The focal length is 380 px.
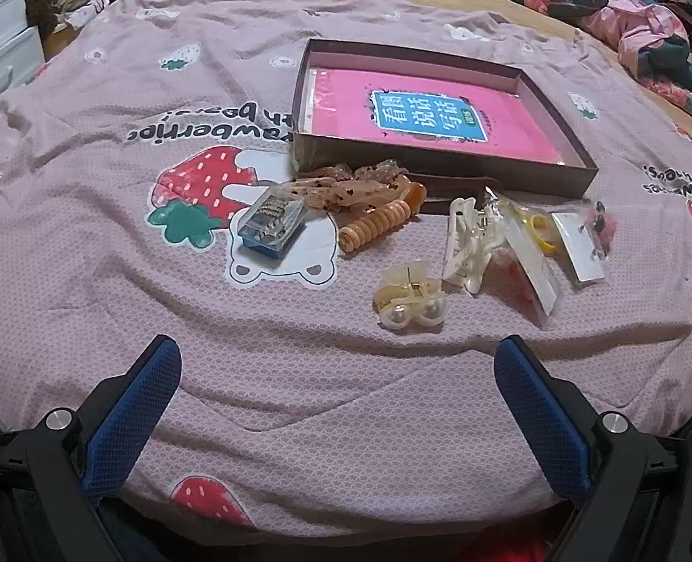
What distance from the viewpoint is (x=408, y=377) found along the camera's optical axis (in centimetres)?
22.2

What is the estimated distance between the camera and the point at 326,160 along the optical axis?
0.996 ft

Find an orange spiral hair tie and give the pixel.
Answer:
(375, 224)

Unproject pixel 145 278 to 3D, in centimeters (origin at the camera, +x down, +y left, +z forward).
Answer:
(0.1, 13.3, 23.1)

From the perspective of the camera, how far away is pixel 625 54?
685mm

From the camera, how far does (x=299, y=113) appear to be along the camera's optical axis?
325 mm

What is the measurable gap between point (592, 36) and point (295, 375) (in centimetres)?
132.8

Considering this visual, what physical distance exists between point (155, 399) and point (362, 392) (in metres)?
0.14

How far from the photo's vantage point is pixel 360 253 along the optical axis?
27.0 cm

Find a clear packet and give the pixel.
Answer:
(527, 269)

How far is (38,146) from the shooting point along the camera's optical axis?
0.29 m

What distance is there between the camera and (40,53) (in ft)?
3.00

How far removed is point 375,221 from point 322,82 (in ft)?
0.80

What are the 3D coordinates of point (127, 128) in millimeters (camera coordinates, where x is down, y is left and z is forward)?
(-154, 230, 329)

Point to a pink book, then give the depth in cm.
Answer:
(429, 120), 38.3 cm

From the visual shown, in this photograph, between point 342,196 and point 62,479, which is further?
point 342,196

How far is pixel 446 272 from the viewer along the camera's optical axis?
0.862 ft

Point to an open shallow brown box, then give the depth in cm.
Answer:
(578, 178), 32.3 cm

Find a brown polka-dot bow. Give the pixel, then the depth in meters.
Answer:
(354, 187), 0.270 meters

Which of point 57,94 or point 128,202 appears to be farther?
point 57,94

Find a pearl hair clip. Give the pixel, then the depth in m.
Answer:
[408,302], 0.230 m

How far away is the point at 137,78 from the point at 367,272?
1.256ft
